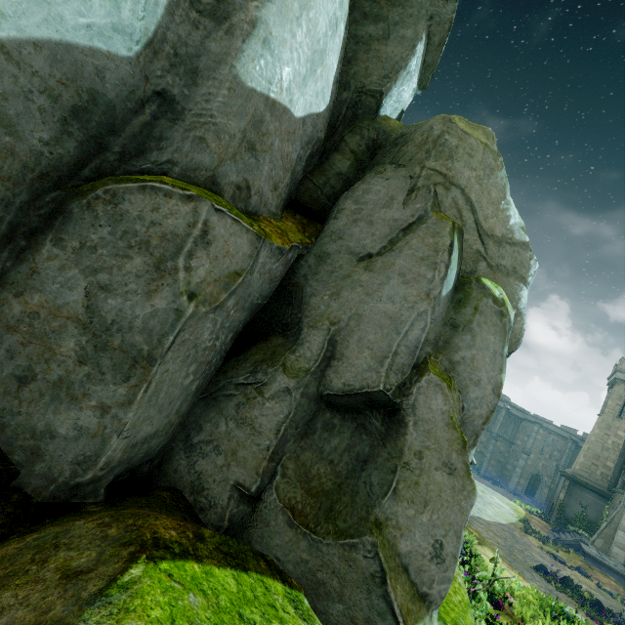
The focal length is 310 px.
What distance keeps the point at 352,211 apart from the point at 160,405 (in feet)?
14.4

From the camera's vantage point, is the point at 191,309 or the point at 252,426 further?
the point at 252,426

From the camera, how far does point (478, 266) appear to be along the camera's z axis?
543 centimetres

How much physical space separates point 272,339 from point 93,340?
2579mm

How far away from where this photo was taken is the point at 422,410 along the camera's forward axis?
4.02 m

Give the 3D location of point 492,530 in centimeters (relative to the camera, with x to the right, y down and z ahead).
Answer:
(1022, 1238, 1772)

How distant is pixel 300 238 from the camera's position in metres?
5.67

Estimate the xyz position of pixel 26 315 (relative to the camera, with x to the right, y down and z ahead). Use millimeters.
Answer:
(-2760, 33, 3020)

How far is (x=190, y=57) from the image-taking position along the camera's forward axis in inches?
142

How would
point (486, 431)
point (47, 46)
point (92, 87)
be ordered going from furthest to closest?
point (486, 431) > point (92, 87) > point (47, 46)

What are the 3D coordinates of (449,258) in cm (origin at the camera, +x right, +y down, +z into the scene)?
(205, -81, 466)

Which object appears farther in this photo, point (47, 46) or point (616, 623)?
point (616, 623)

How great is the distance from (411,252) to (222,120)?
3.17m

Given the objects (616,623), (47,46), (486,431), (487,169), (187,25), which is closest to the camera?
(47,46)

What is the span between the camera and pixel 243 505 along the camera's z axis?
407 centimetres

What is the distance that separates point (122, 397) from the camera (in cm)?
322

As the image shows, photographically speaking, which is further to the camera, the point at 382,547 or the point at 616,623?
the point at 616,623

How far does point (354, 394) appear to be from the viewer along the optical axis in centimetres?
427

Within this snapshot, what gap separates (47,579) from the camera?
2.11 metres

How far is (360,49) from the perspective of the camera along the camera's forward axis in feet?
22.9

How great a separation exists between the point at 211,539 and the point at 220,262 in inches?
108

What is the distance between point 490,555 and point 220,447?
622 inches

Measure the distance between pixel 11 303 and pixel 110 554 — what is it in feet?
8.06
